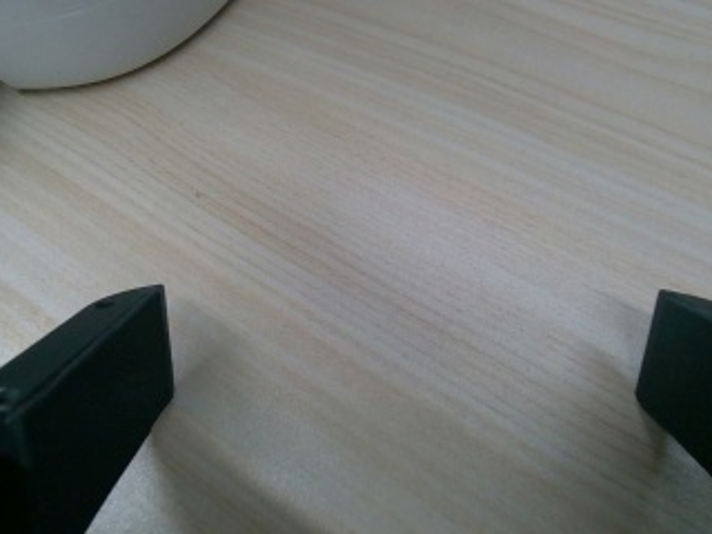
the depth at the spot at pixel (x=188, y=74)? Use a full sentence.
Relative to the camera, the spot at pixel (x=188, y=74) sits at a depth of 0.142 meters.
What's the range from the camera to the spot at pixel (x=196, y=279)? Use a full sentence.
Seen from the camera, the spot at pixel (x=196, y=279) lies at a depth of 0.113 meters.
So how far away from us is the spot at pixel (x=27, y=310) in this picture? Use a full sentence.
The spot at pixel (x=27, y=310) lies at roughly 0.111 meters from the camera.
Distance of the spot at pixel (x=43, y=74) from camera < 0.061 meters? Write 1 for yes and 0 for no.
0
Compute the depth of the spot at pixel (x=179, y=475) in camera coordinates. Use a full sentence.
The distance from the camera to the spot at pixel (x=179, y=475) comes out to 0.095 meters.
